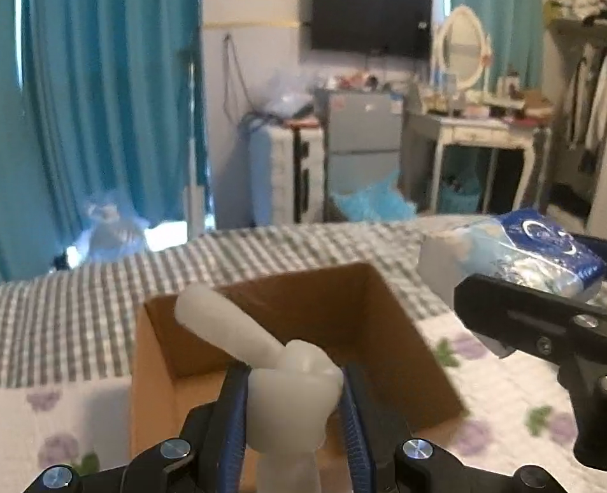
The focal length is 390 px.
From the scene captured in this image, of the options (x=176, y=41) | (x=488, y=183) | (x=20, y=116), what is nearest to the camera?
(x=20, y=116)

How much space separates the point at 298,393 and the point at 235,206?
6.410 feet

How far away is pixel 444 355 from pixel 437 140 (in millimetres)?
1618

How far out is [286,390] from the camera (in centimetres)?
10.0

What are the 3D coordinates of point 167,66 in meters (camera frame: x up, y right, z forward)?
(0.868, -0.639, 1.656)

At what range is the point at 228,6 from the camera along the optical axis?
159.3 centimetres

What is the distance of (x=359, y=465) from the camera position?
76 mm

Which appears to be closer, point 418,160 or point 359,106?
point 359,106

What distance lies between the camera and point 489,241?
5.08 inches

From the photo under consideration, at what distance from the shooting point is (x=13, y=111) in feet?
3.999

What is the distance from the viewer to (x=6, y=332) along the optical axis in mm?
367

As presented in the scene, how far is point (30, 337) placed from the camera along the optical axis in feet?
1.188

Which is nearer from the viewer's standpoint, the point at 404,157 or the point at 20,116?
the point at 20,116

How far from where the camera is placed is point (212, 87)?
1.733 meters

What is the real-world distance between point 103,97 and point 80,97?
113mm

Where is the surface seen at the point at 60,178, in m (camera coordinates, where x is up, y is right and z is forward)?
(0.343, -1.138, 1.582)

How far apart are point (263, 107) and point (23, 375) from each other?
1.637 metres

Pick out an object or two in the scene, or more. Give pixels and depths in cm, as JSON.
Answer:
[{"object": "white plush toy", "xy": [283, 407], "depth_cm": 9.7}, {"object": "cardboard box", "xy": [359, 351], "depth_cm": 37.1}]
